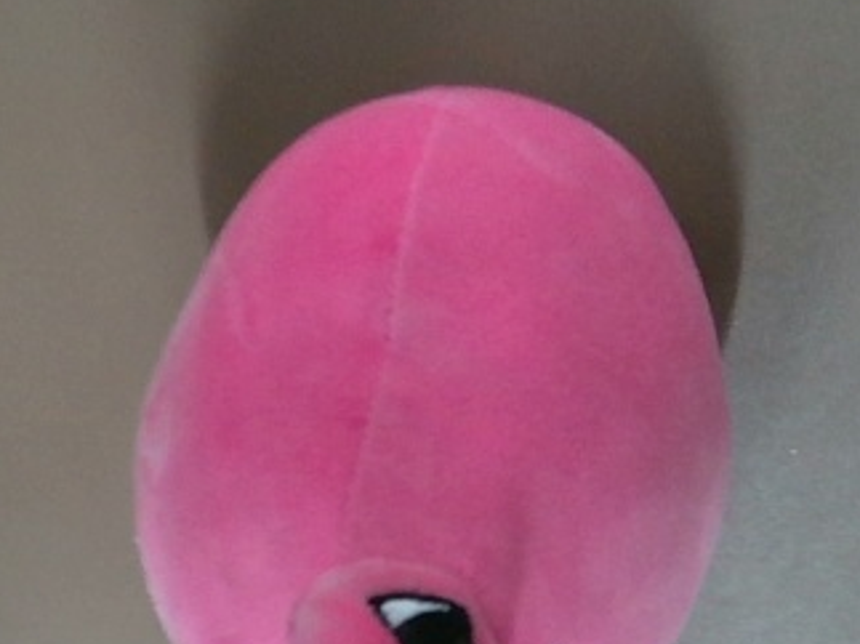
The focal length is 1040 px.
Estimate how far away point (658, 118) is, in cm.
25.0
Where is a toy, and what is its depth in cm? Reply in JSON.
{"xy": [430, 445], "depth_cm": 18.9}
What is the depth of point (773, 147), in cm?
24.3
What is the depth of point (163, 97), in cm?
29.9
